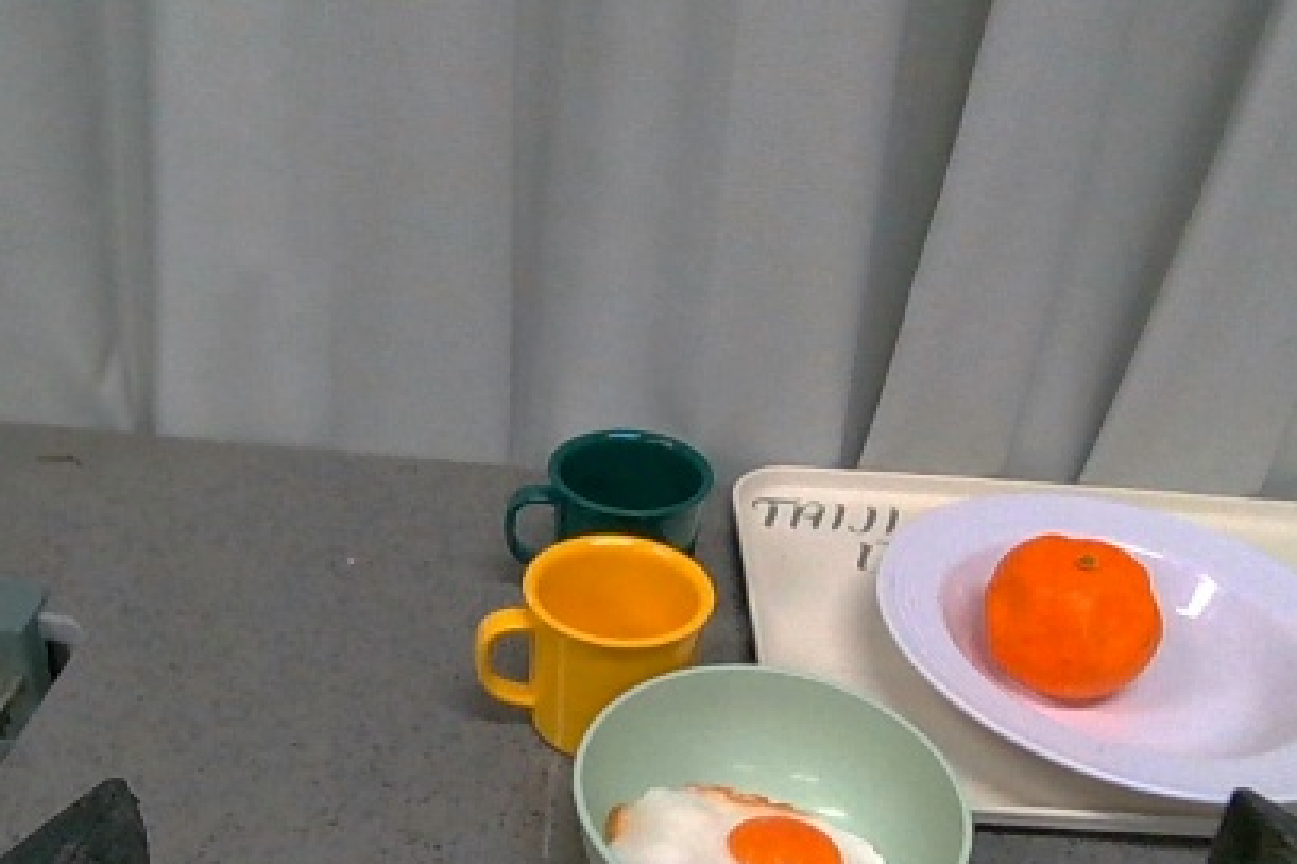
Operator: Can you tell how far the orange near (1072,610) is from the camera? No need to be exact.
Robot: About 54 cm.
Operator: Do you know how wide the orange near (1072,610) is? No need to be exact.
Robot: About 7 cm.
